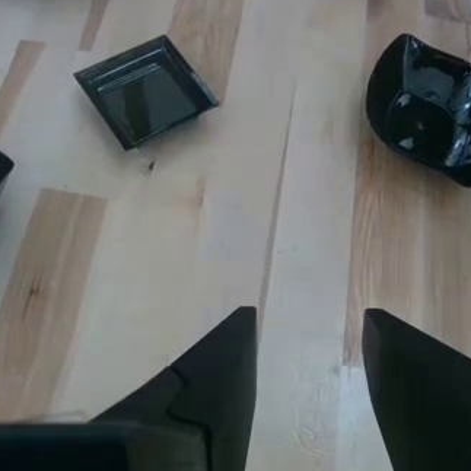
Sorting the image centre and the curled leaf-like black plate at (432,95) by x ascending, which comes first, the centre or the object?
The centre.

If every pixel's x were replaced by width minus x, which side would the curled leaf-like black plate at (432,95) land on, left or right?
Left.

